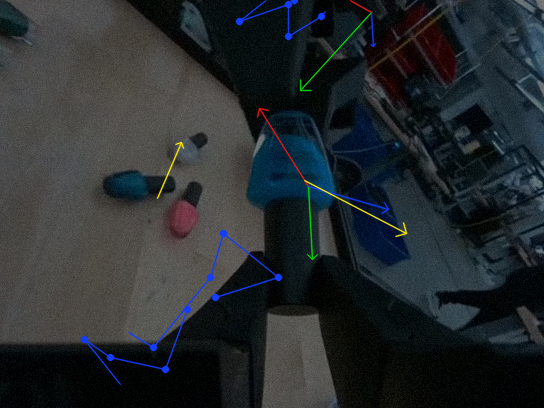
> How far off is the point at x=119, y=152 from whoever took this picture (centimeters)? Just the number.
30.5
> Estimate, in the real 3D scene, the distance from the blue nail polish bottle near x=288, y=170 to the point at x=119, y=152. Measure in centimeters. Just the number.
24.3
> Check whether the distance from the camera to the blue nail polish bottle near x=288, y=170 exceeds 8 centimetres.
Yes
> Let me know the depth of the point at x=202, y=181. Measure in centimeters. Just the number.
37.5
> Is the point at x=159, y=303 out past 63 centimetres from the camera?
No
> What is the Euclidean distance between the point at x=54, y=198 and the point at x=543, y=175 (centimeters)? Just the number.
555.7
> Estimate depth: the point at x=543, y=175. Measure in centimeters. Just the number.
458.8
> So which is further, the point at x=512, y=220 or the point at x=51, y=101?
point at x=512, y=220
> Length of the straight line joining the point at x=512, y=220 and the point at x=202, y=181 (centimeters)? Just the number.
535.0
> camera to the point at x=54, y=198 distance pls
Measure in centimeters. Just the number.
23.7
